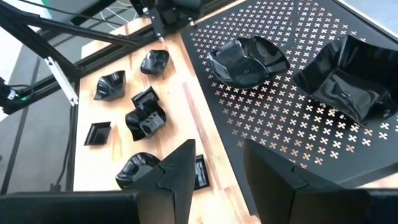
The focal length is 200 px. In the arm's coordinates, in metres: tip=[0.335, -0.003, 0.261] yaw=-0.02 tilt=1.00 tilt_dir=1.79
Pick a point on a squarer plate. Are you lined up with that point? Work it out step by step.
Squarer plate: at (344, 83)
Where the gripper would land, going straight down: (254, 192)
Error right in the image: about 0.115 m
Error up in the image: about 0.106 m
Image right, in the arm's axes = (cos(yaw), sin(yaw)) = (cos(-0.02), sin(-0.02)) = (1.000, -0.020)
Image up, in the arm's axes = (-sin(yaw), cos(yaw)) = (0.020, 1.000)
Move = error right * image right + error up * image up = 0.115 * (1.000, -0.020) + 0.106 * (0.020, 1.000) = (0.117, 0.104) m
New position = tip + move = (0.335, -0.003) + (0.117, 0.104) = (0.452, 0.101) m
Distance to move = sqrt(0.117^2 + 0.104^2) = 0.157 m
Lined up (within 0.02 m)? 0.157 >= 0.02, so no
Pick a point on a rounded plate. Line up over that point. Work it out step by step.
Rounded plate: at (247, 59)
Where the gripper would land, going straight down: (254, 192)
Error right in the image: about 0.017 m (measured in the arm's xy plane; from this camera angle, the point appears left of the landing spot)
Error up in the image: about 0.150 m
Image right, in the arm's axes = (cos(yaw), sin(yaw)) = (cos(-0.02), sin(-0.02)) = (1.000, -0.020)
Image up, in the arm's axes = (-sin(yaw), cos(yaw)) = (0.020, 1.000)
Move = error right * image right + error up * image up = 0.017 * (1.000, -0.020) + 0.150 * (0.020, 1.000) = (0.020, 0.150) m
New position = tip + move = (0.335, -0.003) + (0.020, 0.150) = (0.355, 0.147) m
Distance to move = sqrt(0.020^2 + 0.150^2) = 0.151 m
Lined up to begin with (within 0.02 m)? 0.151 >= 0.02, so no
